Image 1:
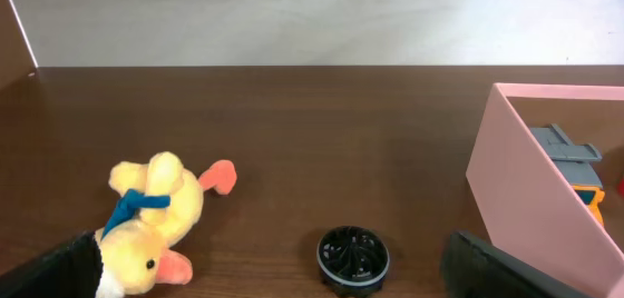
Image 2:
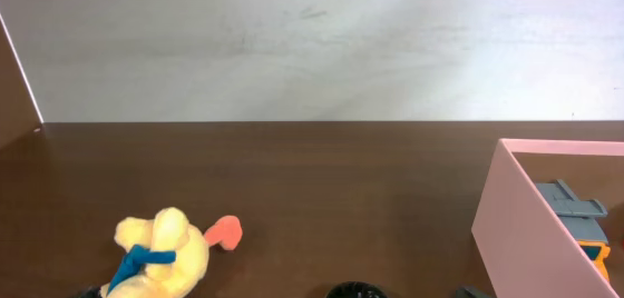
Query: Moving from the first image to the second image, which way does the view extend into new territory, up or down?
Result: up
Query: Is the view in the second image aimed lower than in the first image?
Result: no
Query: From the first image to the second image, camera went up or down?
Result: up
